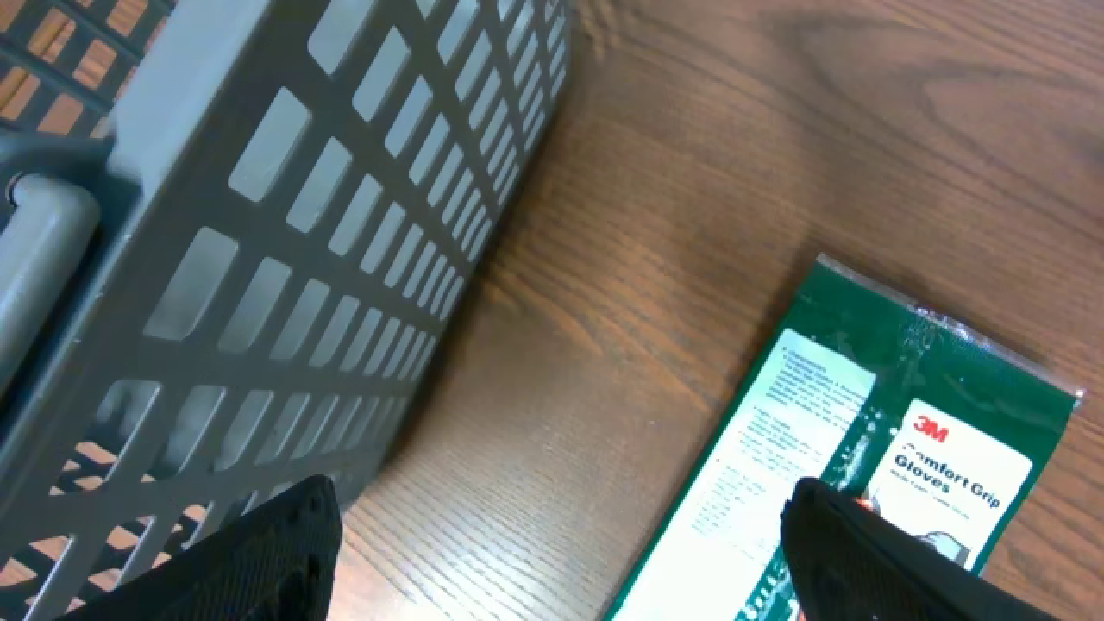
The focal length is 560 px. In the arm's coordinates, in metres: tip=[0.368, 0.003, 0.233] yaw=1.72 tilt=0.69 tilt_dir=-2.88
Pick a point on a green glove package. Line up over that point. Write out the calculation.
Green glove package: at (890, 406)
Spot straight below the gripper: (592, 462)
Offset right in the picture ~ 0.152 m
Offset up in the picture ~ 0.030 m
Picture right, in the arm's axes = (cos(yaw), sin(yaw)) = (cos(1.72), sin(1.72)) = (-0.149, 0.989)
Picture up, in the arm's axes = (-sin(yaw), cos(yaw)) = (-0.989, -0.149)
Move = offset right * picture right + offset up * picture up = 0.152 * (-0.149, 0.989) + 0.030 * (-0.989, -0.149) = (-0.052, 0.146) m
Goal = tip + move = (0.368, 0.003) + (-0.052, 0.146) = (0.316, 0.149) m
Distance to move = sqrt((-0.052)**2 + 0.146**2) = 0.155 m
Lined up to begin with (within 0.02 m)? 0.155 >= 0.02, so no
